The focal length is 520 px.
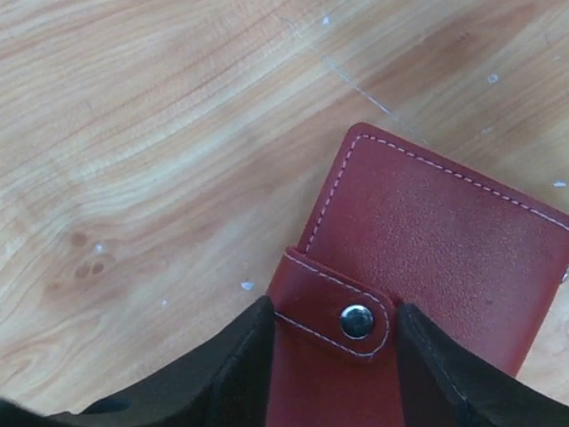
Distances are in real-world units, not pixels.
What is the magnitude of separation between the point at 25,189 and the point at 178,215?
2.05 inches

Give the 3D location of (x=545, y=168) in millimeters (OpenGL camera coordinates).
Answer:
(84, 15, -161)

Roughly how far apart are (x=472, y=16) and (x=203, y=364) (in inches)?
5.32

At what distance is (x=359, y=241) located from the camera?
14.7 centimetres

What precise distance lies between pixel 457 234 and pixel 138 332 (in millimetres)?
110

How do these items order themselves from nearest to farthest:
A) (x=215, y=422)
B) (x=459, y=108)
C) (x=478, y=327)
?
(x=215, y=422) → (x=478, y=327) → (x=459, y=108)

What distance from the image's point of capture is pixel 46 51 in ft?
0.598

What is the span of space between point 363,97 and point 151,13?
74 millimetres

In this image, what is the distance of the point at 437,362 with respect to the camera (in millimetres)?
94

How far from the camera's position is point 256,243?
174 mm

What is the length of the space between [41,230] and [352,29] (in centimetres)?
12.2

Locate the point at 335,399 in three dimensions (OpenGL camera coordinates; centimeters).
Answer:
(1.4, -5.2, -14.3)

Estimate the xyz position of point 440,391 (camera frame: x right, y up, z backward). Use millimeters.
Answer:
(25, -29, -81)

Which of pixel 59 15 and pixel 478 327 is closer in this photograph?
pixel 478 327

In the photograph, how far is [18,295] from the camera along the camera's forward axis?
0.605 ft

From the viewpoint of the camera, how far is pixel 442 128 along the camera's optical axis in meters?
0.166

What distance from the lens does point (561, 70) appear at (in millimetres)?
161

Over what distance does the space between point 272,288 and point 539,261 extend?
0.076m

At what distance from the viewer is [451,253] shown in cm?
14.3

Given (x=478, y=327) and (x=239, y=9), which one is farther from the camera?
(x=239, y=9)

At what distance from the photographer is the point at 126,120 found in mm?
179

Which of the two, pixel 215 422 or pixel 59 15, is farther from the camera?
pixel 59 15

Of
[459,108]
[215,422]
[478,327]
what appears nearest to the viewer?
[215,422]
